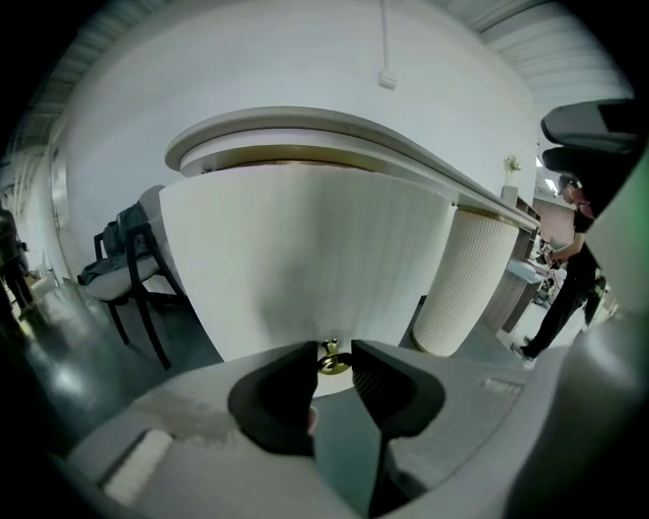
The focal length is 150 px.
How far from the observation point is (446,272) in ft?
1.802

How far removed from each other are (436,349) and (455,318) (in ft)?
0.637

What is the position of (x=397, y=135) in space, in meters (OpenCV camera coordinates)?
(0.067, -0.124, 0.115)

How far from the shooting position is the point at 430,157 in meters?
0.130

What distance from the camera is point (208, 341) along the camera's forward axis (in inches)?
25.53

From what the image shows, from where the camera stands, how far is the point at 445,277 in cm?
55.3

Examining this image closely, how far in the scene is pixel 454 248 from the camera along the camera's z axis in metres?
0.506

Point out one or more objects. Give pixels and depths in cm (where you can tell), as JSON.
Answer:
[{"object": "small brass knob", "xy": [331, 360]}, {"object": "fluted white pedestal", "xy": [460, 279], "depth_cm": 48.0}, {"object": "dark chair", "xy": [131, 253]}]

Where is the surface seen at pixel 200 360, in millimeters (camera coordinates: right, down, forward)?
(-635, 485, 552)

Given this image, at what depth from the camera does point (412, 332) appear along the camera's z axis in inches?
29.34

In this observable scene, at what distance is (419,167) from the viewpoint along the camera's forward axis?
0.146 metres

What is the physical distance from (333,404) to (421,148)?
743 millimetres

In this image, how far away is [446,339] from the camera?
0.556m
